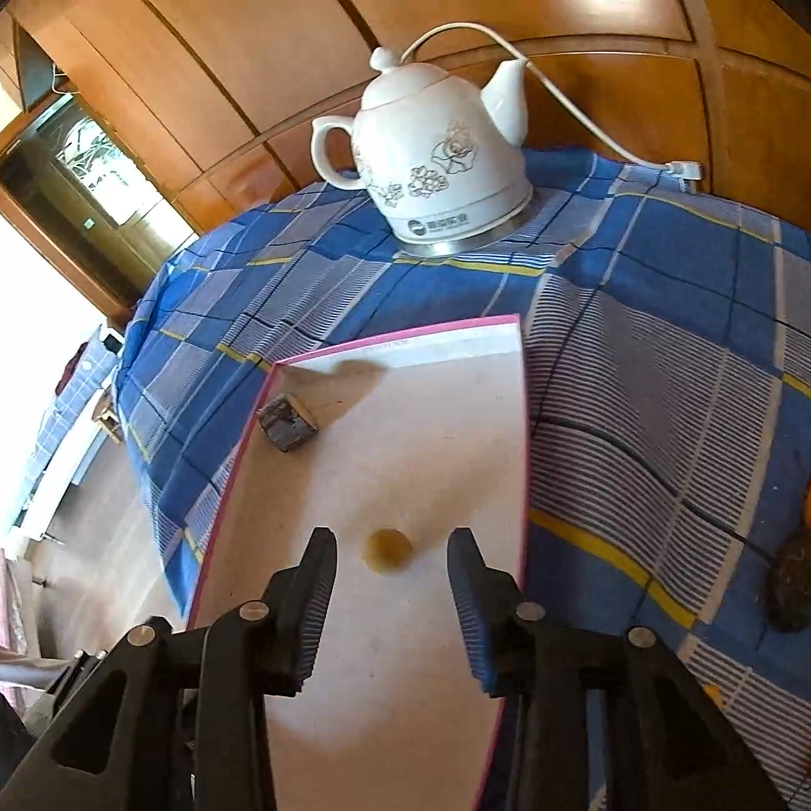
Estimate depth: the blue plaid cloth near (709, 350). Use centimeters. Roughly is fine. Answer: 17 centimeters
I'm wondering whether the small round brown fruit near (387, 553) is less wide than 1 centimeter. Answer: No
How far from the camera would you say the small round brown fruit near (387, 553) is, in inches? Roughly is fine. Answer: 7 inches
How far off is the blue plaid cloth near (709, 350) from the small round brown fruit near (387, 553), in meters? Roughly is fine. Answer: 0.22 meters
